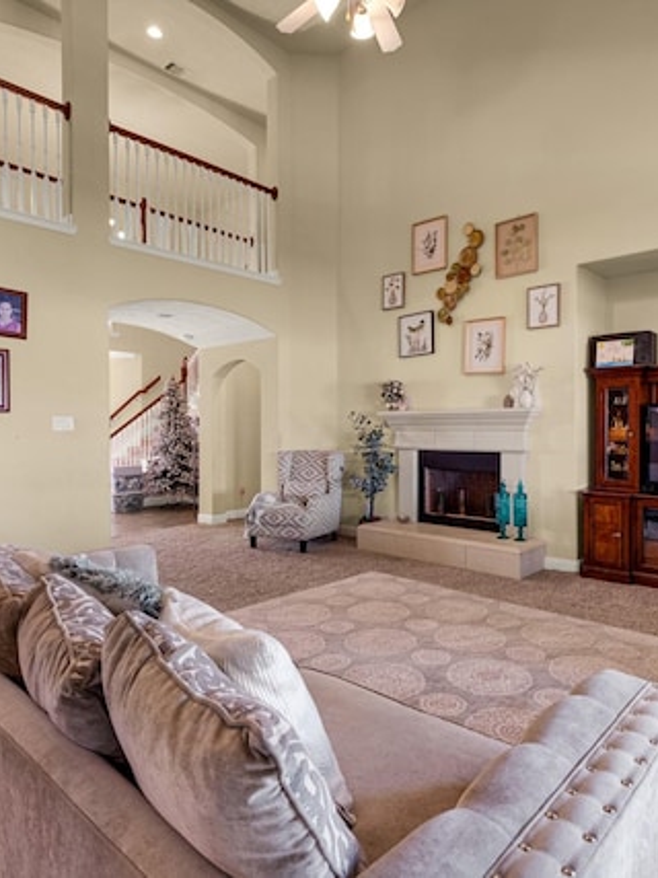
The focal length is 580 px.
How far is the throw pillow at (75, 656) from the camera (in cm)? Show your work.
Edges: (65, 577), (74, 743)
True size ≈ 27.9 cm
Apparent size = sqrt((74 - 65)^2 + (743 - 577)^2) = 166 px
Distance from the camera = focal length * true size / apparent size = 580 * 27.9 / 166 = 97.5 cm
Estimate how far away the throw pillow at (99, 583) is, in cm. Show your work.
Edges: (49, 567), (162, 604)
True size ≈ 28.6 cm
Apparent size = sqrt((162 - 49)^2 + (604 - 567)^2) = 119 px
Distance from the camera = focal length * true size / apparent size = 580 * 28.6 / 119 = 139.4 cm
